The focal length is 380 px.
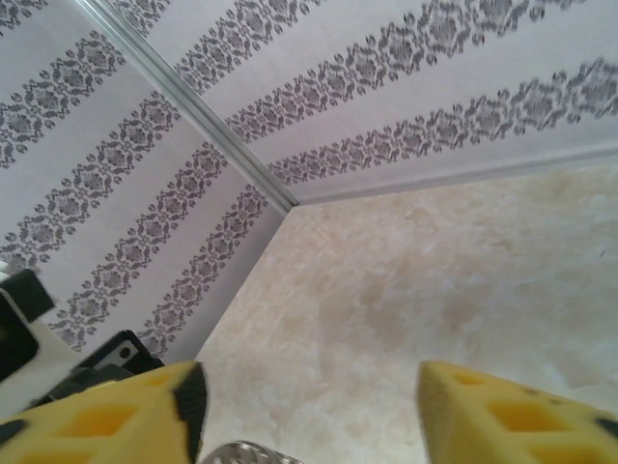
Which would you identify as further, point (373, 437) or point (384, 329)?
point (384, 329)

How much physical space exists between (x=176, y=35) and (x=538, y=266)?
663mm

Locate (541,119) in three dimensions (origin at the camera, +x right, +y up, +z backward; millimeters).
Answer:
(283, 142, -458)

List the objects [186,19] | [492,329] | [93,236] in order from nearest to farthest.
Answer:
1. [492,329]
2. [186,19]
3. [93,236]

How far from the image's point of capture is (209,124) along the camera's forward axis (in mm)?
798

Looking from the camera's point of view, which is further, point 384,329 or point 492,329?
point 384,329

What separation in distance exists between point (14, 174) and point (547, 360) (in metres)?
0.763

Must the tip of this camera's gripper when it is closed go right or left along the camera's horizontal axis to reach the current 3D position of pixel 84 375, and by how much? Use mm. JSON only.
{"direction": "left", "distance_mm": 109}

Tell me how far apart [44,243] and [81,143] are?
0.599ft

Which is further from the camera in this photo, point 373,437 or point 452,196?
point 452,196

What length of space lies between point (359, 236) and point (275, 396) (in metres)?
0.281

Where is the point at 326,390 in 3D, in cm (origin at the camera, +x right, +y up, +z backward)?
(2.2, -19.1, -47.1)

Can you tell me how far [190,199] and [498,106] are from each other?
583 mm

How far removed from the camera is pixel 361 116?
0.602 meters

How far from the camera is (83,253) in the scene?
0.660m

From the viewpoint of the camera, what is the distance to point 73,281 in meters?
0.651

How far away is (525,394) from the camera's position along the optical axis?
72 millimetres

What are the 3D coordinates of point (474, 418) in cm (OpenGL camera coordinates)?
(2.8, -3.1, -6.4)

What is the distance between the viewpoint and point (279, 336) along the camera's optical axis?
0.600 metres

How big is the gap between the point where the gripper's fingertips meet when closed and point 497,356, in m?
0.334

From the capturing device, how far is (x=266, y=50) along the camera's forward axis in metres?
0.591

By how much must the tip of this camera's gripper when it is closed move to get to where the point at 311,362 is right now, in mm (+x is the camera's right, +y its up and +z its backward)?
(2, -138, -426)

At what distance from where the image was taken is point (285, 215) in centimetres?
92.1

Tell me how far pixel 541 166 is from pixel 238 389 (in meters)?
0.530

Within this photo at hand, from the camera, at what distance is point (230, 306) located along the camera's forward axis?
0.767 meters

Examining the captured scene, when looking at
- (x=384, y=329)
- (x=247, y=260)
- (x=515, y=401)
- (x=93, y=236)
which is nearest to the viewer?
(x=515, y=401)

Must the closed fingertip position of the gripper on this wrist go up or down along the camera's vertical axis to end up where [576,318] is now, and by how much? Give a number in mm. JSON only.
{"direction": "down", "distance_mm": 39}
